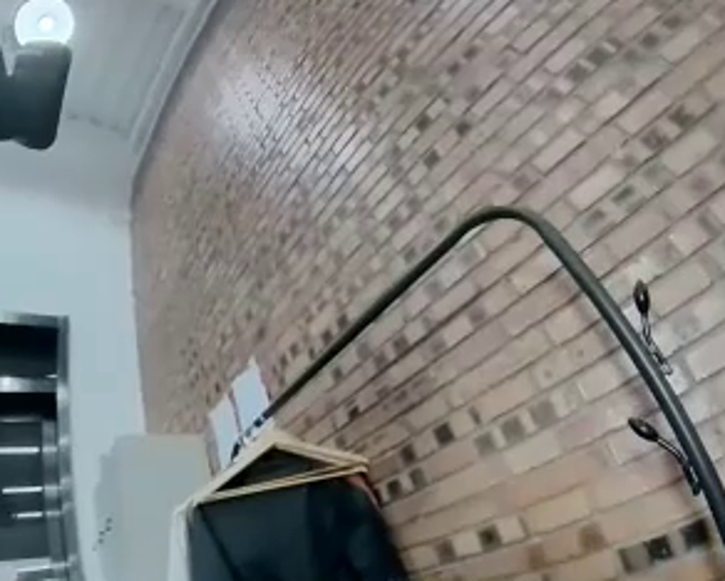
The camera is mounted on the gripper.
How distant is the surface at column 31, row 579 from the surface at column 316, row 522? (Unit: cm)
204.5 cm.

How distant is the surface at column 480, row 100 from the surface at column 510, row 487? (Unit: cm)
92.7 cm.

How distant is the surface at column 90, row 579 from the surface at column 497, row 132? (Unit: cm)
266.6 cm.

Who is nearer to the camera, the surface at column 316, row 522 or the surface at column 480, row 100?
The surface at column 316, row 522.

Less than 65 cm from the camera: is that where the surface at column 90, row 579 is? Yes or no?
No.

